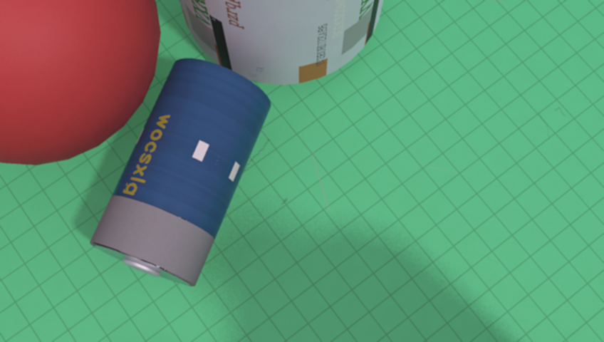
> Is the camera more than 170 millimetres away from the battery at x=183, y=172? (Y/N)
Y.
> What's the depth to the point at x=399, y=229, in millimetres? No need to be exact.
The depth is 238 millimetres.
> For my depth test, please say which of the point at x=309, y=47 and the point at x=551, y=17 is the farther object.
It would be the point at x=551, y=17.
